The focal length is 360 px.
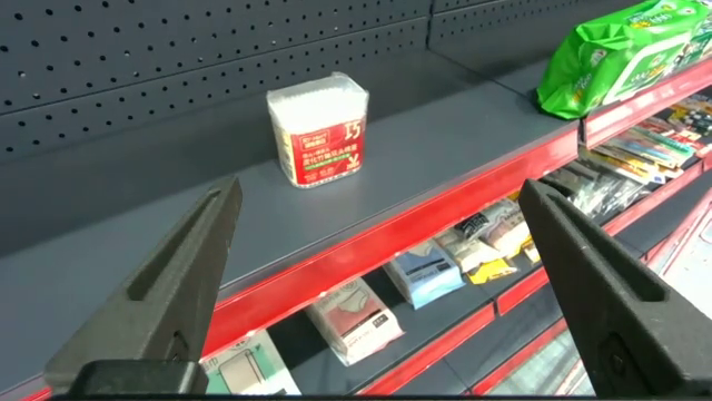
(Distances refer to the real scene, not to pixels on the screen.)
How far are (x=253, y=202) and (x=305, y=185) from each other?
5.6cm

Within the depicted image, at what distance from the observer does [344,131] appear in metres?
0.355

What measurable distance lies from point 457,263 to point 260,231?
21.33 inches

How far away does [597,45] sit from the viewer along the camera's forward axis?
40.4 centimetres

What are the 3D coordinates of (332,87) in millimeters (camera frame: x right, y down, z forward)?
(-22, -115, 365)

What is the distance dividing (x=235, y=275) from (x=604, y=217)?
2.983ft

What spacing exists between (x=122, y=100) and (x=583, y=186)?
3.214ft

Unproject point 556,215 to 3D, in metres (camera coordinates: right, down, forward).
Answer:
(0.062, 0.004, 0.112)

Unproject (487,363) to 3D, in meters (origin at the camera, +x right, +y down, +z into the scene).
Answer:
(0.382, 0.457, 1.046)

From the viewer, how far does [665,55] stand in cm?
44.9

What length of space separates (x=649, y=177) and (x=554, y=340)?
1.882 ft

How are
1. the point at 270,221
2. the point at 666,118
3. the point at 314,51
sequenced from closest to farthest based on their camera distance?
the point at 270,221
the point at 314,51
the point at 666,118

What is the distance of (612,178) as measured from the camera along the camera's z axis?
923mm

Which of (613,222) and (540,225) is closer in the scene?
(540,225)

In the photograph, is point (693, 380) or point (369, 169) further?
point (369, 169)

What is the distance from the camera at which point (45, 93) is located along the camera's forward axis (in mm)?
433

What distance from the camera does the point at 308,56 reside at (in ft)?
1.866

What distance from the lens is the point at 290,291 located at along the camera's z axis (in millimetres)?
327

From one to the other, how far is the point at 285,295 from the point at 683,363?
0.947 feet

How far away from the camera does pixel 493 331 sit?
1103mm

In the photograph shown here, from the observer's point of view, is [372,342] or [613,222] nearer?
[372,342]

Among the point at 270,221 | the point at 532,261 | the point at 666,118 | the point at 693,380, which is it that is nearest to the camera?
the point at 693,380

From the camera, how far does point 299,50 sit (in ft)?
1.830
